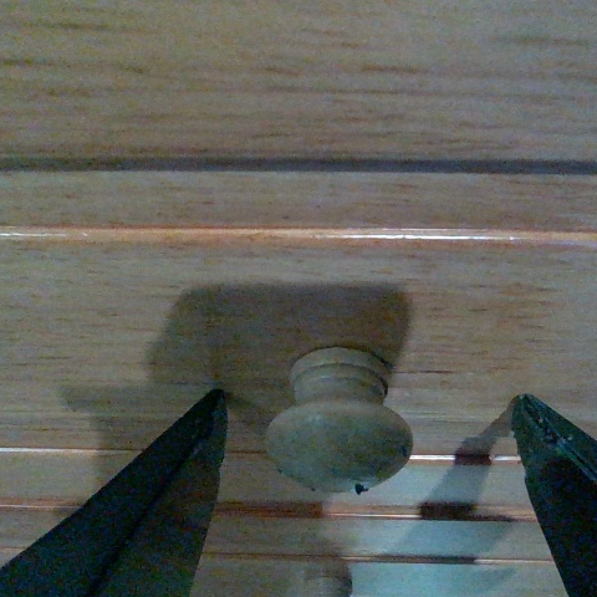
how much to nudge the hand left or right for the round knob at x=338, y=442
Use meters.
left by 0.006
